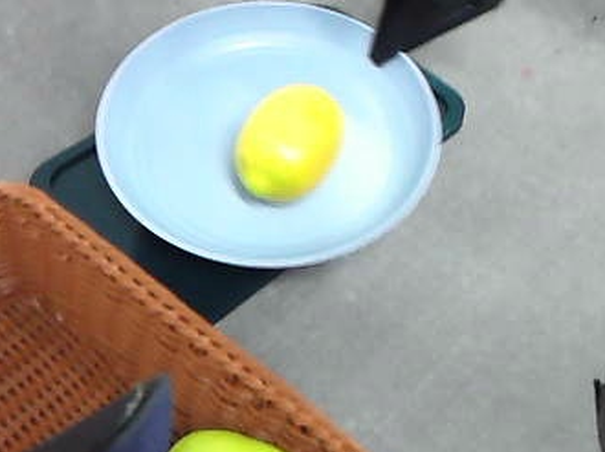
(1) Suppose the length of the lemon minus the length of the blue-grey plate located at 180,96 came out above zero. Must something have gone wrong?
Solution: yes
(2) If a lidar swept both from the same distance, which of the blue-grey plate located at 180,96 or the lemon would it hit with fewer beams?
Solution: the lemon
